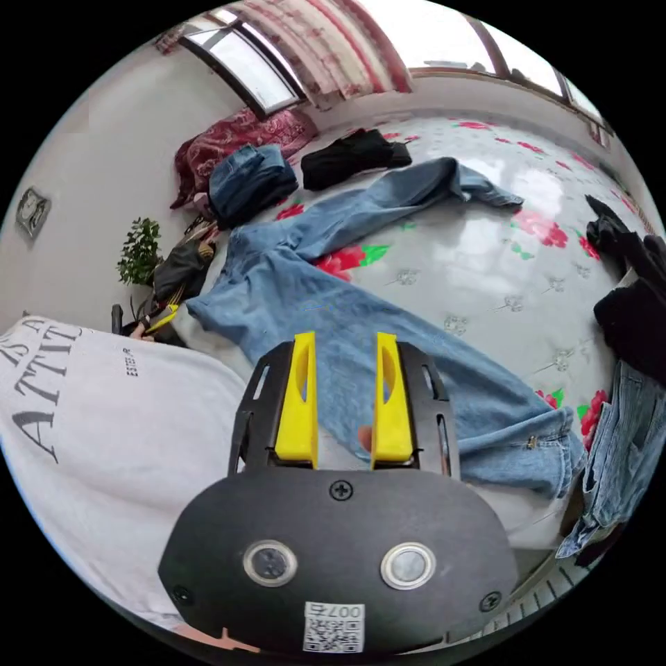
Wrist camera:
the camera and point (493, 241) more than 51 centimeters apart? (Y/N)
N
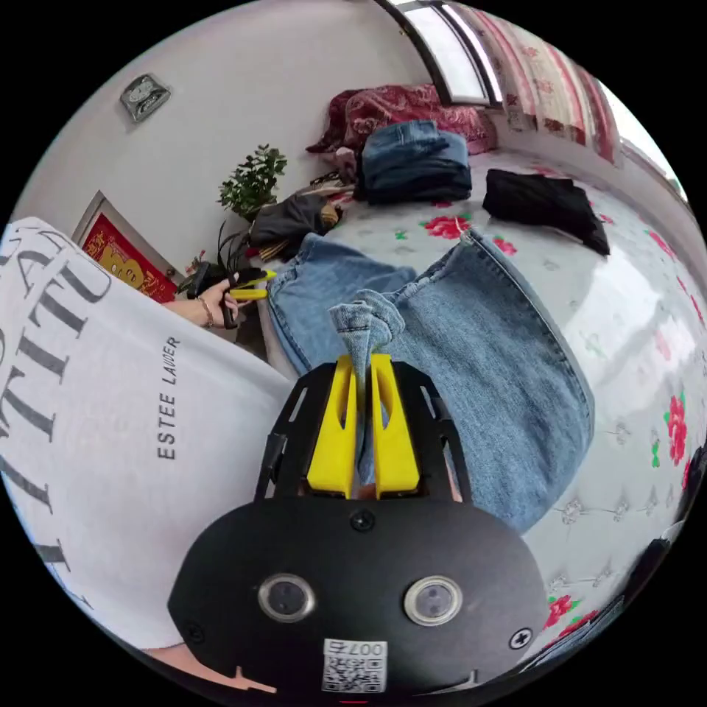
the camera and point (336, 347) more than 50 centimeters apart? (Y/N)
N
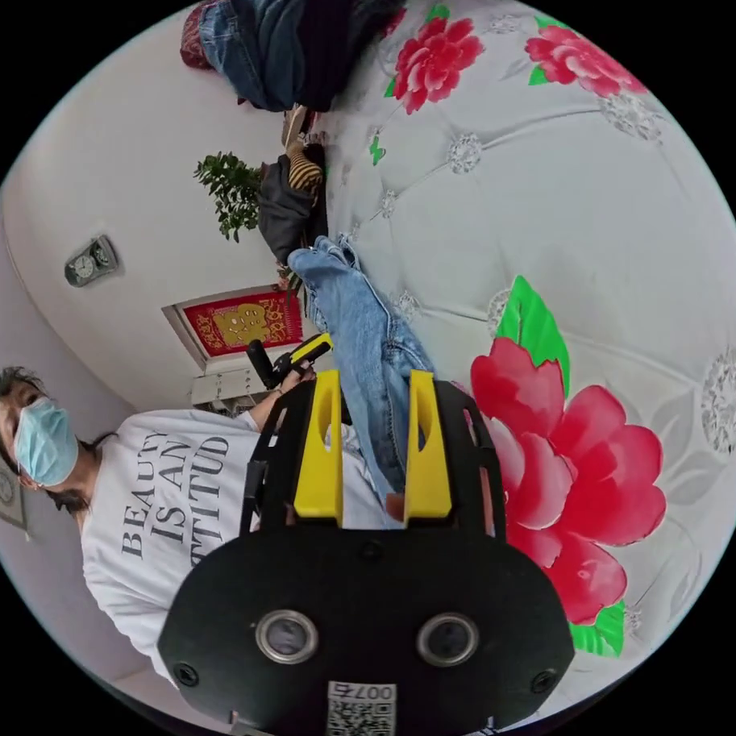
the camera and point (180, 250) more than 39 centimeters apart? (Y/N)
Y
